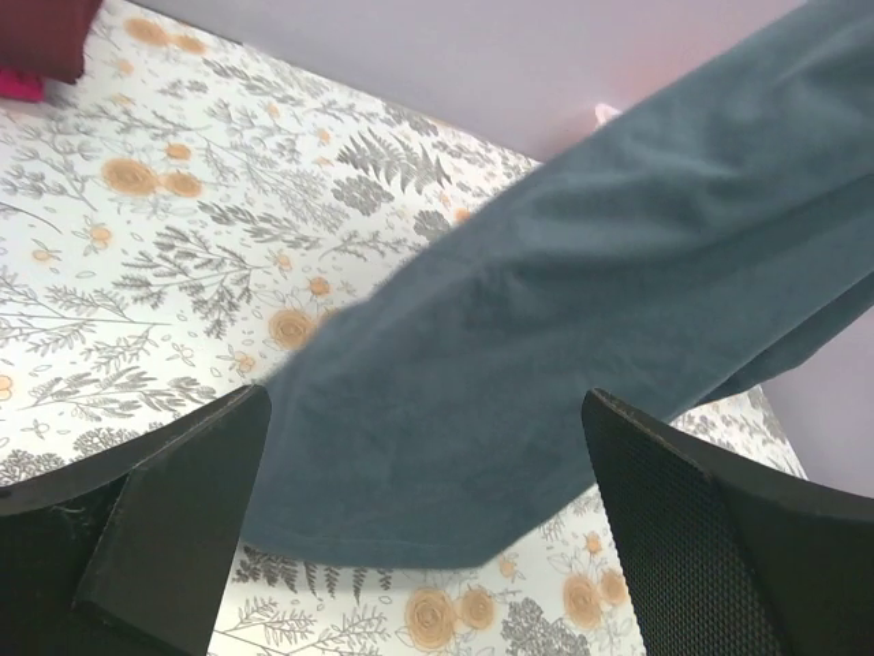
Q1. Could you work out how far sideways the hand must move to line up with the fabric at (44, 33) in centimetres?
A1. left by 28.3

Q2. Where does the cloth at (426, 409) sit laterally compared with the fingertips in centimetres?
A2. right by 0.1

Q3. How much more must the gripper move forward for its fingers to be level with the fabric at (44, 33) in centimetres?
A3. 33.6

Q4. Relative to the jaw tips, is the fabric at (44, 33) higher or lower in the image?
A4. higher

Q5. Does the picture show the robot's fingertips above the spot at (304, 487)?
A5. yes

